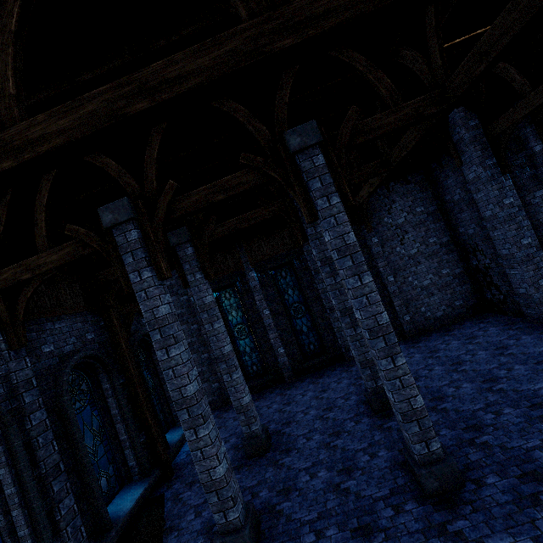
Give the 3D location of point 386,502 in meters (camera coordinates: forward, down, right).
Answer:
(5.11, 4.35, 2.17)

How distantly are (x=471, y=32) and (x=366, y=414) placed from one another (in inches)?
431

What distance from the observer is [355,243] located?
5191 mm

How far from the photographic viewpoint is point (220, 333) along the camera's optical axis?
834 centimetres

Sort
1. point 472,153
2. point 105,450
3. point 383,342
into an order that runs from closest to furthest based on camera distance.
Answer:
point 383,342 → point 105,450 → point 472,153

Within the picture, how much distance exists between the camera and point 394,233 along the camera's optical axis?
1277 centimetres

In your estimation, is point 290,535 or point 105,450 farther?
point 105,450

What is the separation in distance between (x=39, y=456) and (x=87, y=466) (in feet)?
3.73

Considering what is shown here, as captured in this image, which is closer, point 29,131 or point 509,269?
point 29,131

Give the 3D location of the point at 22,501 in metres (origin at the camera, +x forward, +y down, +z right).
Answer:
(5.10, 4.31, -4.68)

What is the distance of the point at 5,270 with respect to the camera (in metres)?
5.91

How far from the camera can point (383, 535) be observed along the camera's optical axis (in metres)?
4.56

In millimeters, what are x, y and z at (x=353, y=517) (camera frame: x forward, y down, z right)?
(5066, 4599, 1528)

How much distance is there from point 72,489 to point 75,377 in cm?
268

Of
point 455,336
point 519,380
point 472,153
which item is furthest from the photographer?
point 455,336

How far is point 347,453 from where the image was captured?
6.79 meters

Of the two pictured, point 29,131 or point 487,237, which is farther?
point 487,237

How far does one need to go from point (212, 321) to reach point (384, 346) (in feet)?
16.8

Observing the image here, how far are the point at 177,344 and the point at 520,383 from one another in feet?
27.7

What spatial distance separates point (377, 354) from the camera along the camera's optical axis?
5102mm

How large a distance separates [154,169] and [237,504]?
6.95 meters

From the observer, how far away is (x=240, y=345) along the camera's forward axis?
1359cm

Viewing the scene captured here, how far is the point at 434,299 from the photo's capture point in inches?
494
